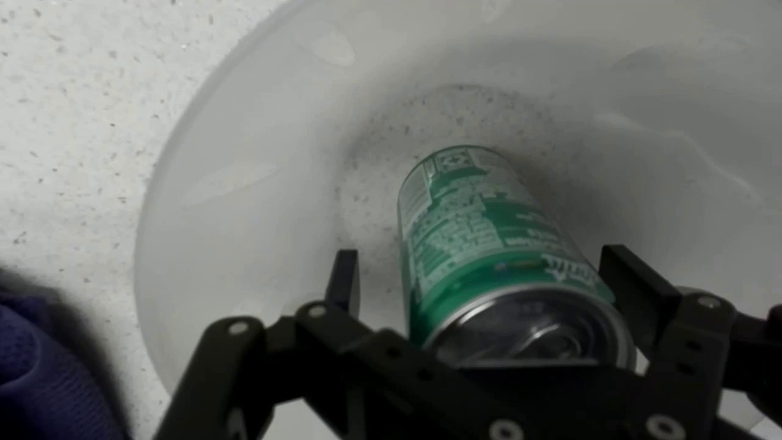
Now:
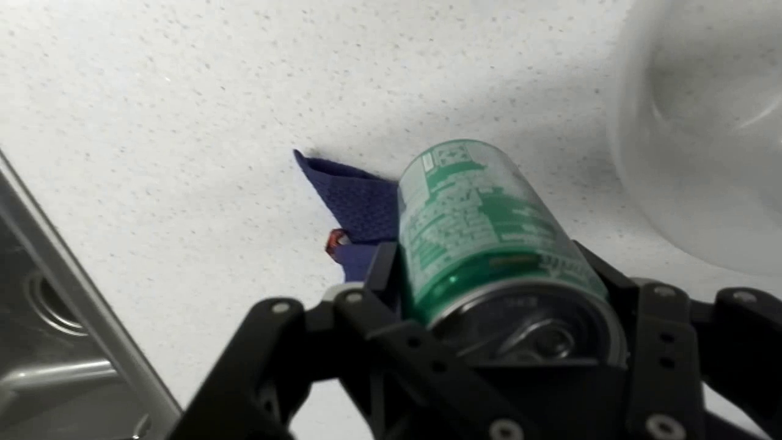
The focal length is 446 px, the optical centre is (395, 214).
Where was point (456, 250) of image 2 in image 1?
moved
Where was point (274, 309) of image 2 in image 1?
on the gripper
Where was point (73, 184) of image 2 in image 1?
out of view
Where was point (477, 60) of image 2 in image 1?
[85, 107]
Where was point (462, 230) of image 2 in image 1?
moved
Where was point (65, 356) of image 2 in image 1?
out of view
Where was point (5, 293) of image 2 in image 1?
out of view
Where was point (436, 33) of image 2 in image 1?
[10, 45]
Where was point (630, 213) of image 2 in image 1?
hidden
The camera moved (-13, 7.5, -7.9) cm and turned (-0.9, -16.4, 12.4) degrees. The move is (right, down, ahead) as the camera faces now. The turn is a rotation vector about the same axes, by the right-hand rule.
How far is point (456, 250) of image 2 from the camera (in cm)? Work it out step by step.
In image 1: it moved, so can't triangulate
Depth by eye ≈ 12.6 cm
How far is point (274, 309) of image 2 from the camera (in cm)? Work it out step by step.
In image 1: it moves with the camera, so can't triangulate
Depth by eye ≈ 11.4 cm
